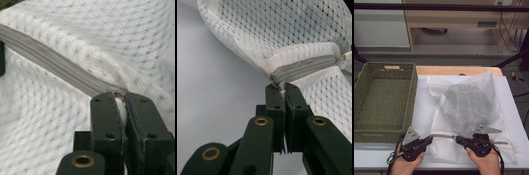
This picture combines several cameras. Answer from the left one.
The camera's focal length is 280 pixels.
<question>In the actual world, the zipper located at (48, 61) is how far from the spot at pixel (95, 12)?</question>
<answer>Approx. 0.043 m</answer>
<question>Given 0.3 m, is the zipper located at (48, 61) nearer the camera than that?</question>
<answer>Yes</answer>
<question>Estimate the distance from the camera to the spot at pixel (22, 153).</question>
<answer>Approx. 0.162 m</answer>
<question>The spot at pixel (95, 12) is how far from the camera?</question>
<answer>Approx. 0.169 m</answer>
<question>I'd like the distance from the camera to the spot at pixel (31, 15).</question>
<answer>Approx. 0.159 m</answer>
<question>Which one's nearer, the spot at pixel (50, 169) or the spot at pixel (0, 164)?</question>
<answer>The spot at pixel (50, 169)</answer>
<question>What's the straight distance from the spot at pixel (0, 164) over to the spot at pixel (50, 169)?</question>
<answer>Approx. 0.041 m</answer>
<question>In this photo, does the spot at pixel (23, 129) lie less than 0.1 m from the point the shot was taken from?</question>
<answer>No</answer>
